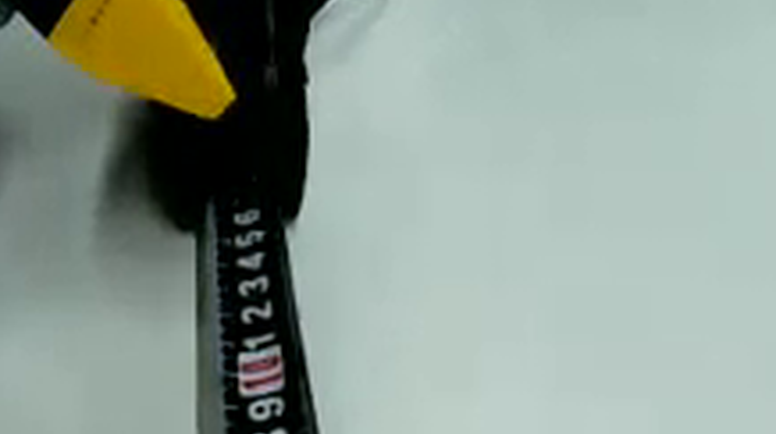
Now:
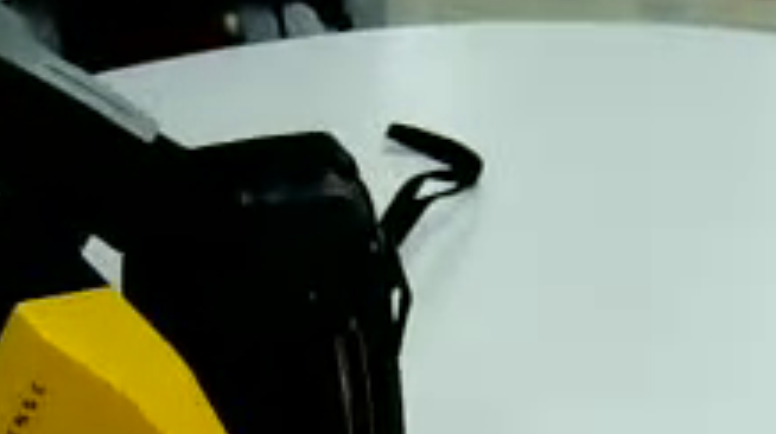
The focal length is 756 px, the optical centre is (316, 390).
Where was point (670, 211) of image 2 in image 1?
[541, 10]
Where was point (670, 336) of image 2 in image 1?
[523, 80]
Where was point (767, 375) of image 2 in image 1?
[596, 110]
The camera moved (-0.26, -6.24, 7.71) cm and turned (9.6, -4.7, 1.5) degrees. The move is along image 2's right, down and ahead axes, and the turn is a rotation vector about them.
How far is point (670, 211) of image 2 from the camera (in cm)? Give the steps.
Match in image 1: (541, 10)
Lens distortion: too large to triangulate
Estimated depth ~ 25.2 cm
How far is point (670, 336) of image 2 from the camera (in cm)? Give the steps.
Match in image 1: (523, 80)
Lens distortion: too large to triangulate
Estimated depth ~ 20.6 cm
